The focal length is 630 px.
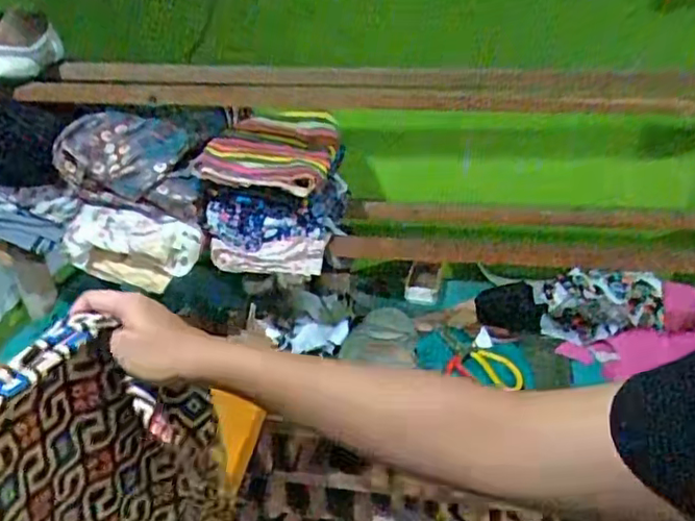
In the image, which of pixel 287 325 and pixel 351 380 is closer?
pixel 351 380

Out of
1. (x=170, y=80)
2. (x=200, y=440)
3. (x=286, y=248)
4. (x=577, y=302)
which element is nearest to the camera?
(x=200, y=440)

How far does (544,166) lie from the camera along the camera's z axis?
1250 mm

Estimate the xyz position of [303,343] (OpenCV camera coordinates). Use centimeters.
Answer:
(-8.1, 15.3, 115.1)

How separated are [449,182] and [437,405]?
87.1cm

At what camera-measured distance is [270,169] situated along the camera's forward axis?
95.7 centimetres

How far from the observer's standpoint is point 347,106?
104.1cm

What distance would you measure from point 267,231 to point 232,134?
195 millimetres

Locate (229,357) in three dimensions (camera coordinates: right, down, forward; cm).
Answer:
(-8.5, 7.0, 45.0)

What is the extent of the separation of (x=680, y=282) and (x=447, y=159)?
49.3 cm

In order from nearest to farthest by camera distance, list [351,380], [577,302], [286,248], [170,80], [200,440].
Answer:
[351,380]
[200,440]
[286,248]
[170,80]
[577,302]

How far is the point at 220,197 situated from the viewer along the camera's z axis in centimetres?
95.4

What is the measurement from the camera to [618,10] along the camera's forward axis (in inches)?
34.42

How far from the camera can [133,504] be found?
515mm

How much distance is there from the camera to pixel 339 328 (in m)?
1.123

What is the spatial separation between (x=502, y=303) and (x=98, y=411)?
3.019ft

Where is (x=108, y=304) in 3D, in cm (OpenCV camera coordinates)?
(-18.1, 3.4, 47.5)

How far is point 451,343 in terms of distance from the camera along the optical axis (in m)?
1.112

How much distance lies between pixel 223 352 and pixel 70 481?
0.149m

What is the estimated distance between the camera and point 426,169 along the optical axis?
120.2 centimetres

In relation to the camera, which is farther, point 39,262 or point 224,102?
point 39,262

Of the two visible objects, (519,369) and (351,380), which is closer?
(351,380)

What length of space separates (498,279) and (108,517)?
0.965m
